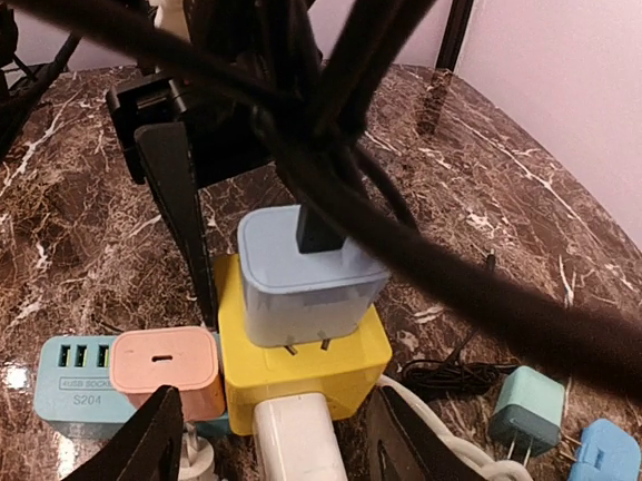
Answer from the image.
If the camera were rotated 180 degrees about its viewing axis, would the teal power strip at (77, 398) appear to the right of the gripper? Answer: yes
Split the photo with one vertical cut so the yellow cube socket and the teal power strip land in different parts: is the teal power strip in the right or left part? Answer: left
